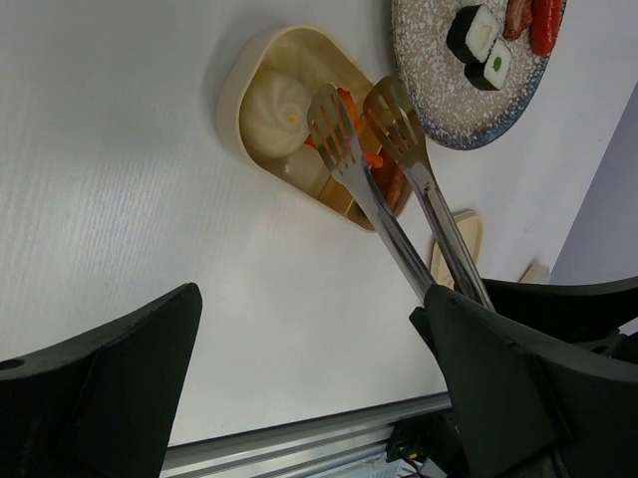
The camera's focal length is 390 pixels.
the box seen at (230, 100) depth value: 0.248 m
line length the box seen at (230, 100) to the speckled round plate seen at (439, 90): 0.231 m
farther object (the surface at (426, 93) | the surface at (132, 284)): the surface at (426, 93)
